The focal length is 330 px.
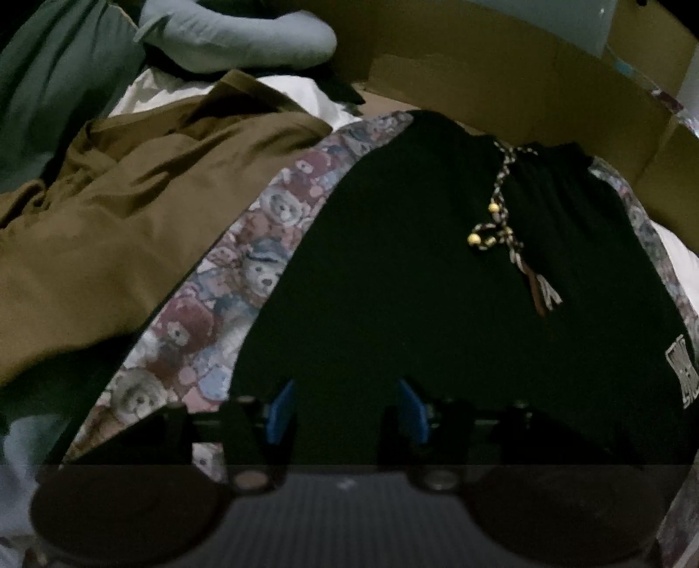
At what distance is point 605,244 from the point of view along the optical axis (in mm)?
272

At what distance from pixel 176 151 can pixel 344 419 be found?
0.266 meters

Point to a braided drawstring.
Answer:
(502,223)

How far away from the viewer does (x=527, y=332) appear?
8.53 inches

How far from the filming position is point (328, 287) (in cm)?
21.9

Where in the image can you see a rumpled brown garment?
[130, 209]

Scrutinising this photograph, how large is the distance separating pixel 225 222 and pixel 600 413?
33.7 cm

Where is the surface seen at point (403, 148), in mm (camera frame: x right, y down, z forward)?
(57, -161, 304)

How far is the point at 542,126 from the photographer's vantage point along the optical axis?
0.378 meters

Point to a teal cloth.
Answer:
(57, 88)

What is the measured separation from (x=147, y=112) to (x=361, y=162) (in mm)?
257

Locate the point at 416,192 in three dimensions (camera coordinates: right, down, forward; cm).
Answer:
(6.1, -10.1, 27.5)

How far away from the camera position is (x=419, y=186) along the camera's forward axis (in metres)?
0.279

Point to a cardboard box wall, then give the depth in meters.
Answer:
[502, 70], 0.340 meters

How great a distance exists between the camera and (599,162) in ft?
1.033

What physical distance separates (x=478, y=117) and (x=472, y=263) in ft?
1.111

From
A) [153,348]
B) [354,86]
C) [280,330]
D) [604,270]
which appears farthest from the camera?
[354,86]

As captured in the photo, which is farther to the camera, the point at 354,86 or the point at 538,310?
the point at 354,86

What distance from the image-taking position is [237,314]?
0.657 ft

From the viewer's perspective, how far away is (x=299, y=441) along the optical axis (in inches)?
6.54

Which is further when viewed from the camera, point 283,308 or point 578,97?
point 578,97

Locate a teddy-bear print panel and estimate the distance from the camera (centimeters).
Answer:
(245, 271), 21.2 centimeters
